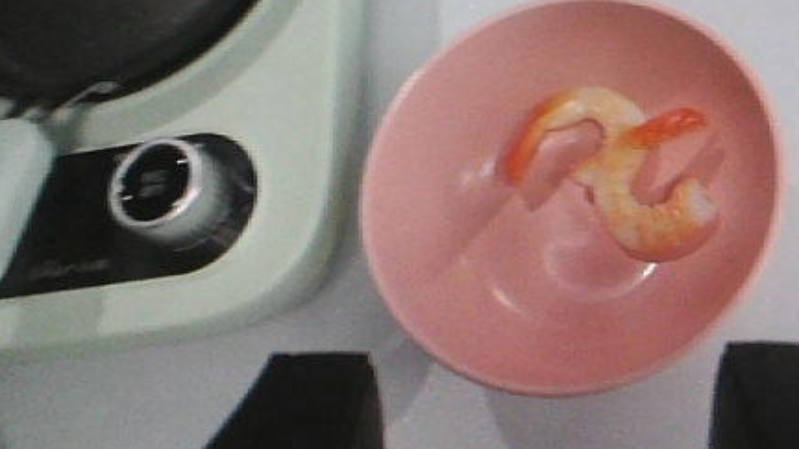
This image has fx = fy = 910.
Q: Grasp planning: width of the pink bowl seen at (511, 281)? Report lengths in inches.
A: 5.2 in
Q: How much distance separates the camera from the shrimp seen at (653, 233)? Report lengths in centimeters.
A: 31.6 cm
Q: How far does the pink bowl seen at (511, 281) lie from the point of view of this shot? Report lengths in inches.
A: 12.9 in
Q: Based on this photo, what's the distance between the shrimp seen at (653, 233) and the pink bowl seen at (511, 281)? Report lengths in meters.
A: 0.054 m
